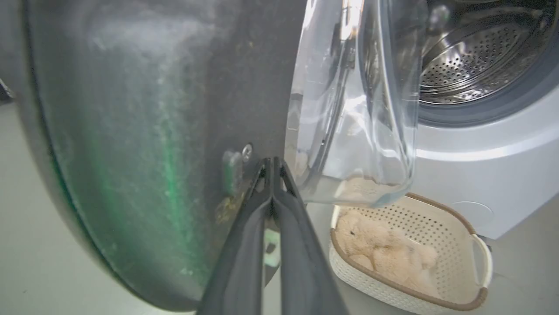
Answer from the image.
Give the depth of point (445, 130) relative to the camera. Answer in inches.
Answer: 18.4 in
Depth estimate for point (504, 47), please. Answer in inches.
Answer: 22.6 in
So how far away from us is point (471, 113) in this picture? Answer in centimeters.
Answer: 42.7 cm
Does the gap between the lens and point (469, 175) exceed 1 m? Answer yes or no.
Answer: no
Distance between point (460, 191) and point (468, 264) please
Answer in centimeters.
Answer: 17.4 cm
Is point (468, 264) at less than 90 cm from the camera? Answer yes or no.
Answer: yes
